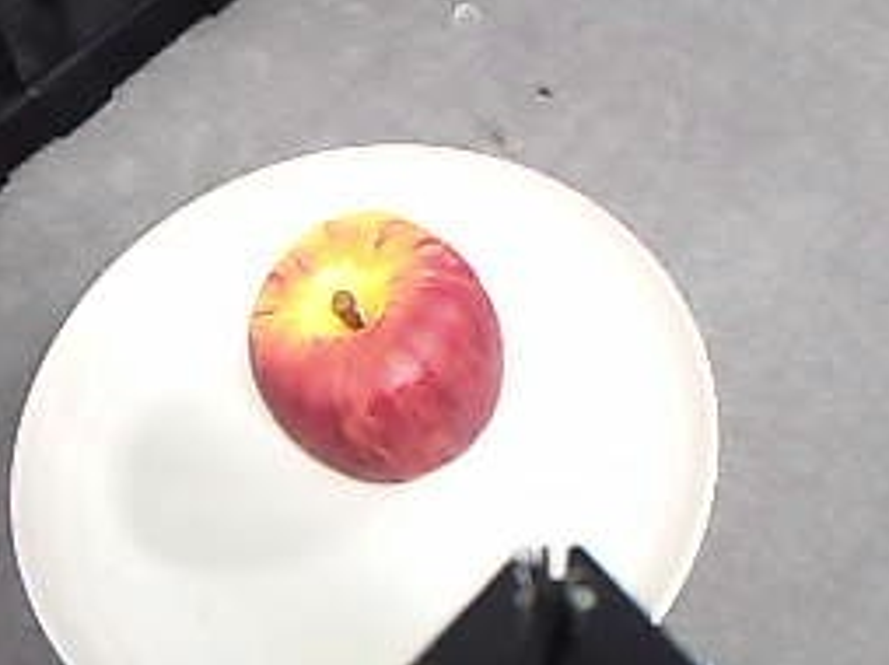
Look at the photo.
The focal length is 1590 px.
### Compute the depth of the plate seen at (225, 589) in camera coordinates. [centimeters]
46.0 centimeters

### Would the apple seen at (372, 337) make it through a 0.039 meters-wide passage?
no

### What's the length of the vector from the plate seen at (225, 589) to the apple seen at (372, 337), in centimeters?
8.6 centimeters

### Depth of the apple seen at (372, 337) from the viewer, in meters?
0.450 meters

